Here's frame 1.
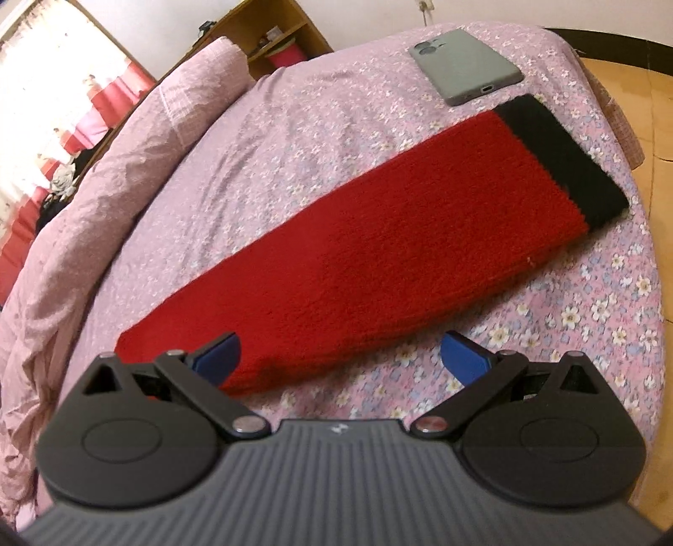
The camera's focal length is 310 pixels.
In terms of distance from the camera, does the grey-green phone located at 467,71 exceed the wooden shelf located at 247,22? No.
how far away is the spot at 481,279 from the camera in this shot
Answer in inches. The camera is 5.5 inches from the spot at 481,279.
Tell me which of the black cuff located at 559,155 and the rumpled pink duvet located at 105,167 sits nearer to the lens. The black cuff, by the look of it.
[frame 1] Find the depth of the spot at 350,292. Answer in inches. Around 6.5 inches.
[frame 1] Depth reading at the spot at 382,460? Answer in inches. That's 1.8 inches.
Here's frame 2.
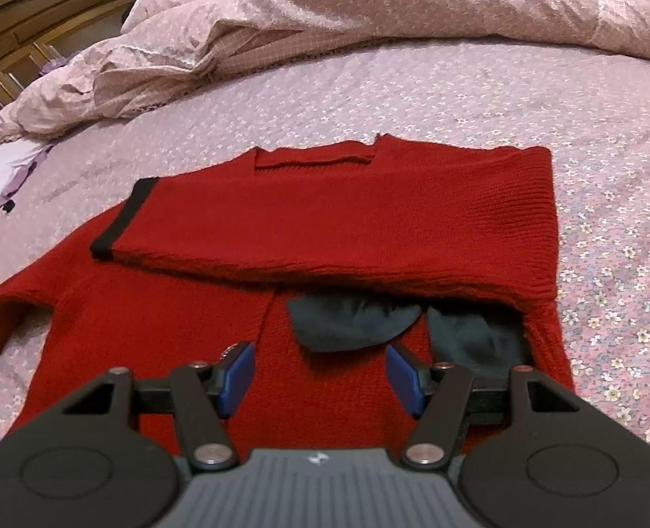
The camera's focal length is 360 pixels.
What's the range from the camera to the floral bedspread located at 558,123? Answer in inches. 12.9 inches or so.
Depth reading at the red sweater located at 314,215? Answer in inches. Roughly 11.7 inches.
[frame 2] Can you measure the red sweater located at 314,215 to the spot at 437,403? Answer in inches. It's about 9.3 inches.
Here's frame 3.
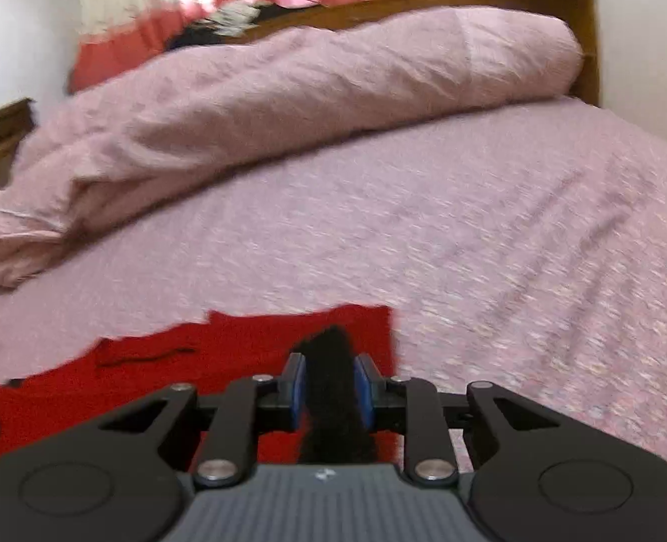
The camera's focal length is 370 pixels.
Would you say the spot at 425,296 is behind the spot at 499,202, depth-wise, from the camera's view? No.
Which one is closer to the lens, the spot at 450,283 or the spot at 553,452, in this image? Pretty sure it's the spot at 553,452.
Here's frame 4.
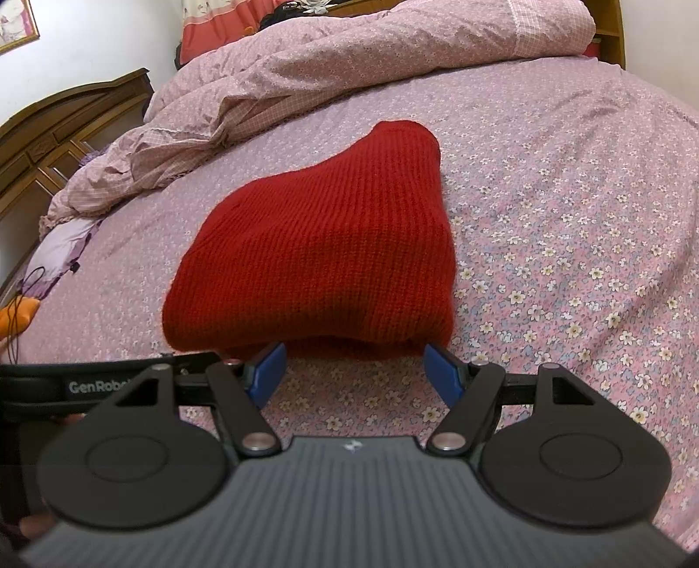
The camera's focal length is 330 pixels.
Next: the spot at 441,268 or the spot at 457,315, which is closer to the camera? That's the spot at 441,268.
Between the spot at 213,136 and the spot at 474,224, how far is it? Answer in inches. Around 26.8 inches.
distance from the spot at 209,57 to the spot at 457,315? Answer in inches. 57.8 inches
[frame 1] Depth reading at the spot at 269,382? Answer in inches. Estimated at 6.2 inches.
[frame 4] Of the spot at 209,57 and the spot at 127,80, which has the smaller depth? The spot at 209,57 is closer.
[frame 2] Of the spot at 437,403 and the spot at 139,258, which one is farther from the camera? I'd go with the spot at 139,258.
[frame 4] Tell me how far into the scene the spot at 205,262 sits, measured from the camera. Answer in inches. Roughly 8.7 inches from the viewpoint.
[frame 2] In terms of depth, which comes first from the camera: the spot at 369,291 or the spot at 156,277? Pretty sure it's the spot at 369,291.
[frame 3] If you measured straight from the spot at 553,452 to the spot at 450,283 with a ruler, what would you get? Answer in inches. About 9.6 inches, straight-line.
